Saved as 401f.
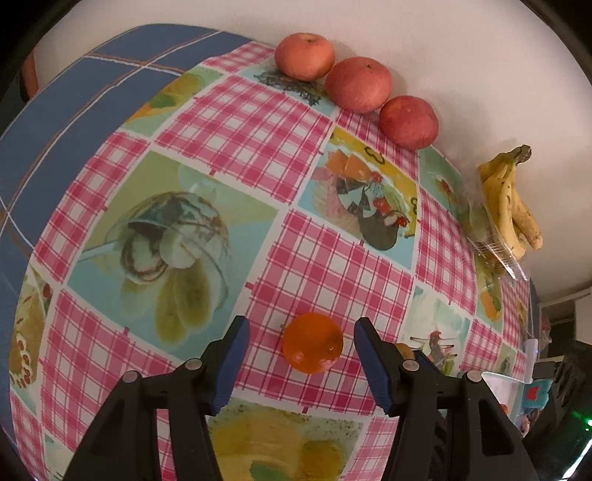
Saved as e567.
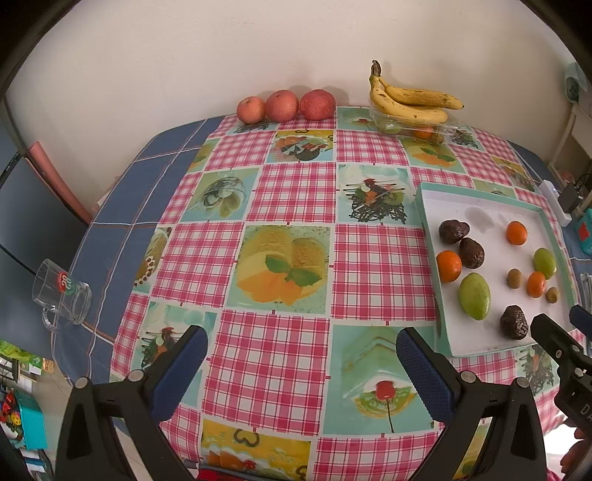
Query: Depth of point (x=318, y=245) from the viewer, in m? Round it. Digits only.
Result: 0.27
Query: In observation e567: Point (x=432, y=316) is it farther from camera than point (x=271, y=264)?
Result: no
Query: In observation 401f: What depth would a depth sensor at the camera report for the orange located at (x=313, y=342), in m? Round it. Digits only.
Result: 0.11
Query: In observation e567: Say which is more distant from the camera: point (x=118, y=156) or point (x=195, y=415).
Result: point (x=118, y=156)
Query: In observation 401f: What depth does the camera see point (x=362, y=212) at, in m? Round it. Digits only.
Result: 0.18
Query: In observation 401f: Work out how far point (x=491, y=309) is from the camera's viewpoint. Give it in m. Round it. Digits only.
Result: 0.23
